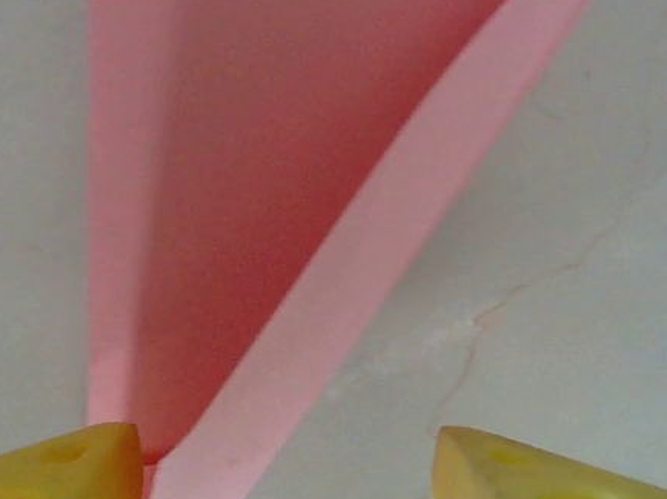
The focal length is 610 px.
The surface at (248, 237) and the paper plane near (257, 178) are 1.2 centimeters apart.
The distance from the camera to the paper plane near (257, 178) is 11.2 centimeters.
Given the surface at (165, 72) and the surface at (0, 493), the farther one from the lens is the surface at (165, 72).
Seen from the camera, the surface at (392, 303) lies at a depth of 12.3 centimeters.
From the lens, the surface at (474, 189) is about 11.6 centimeters away.
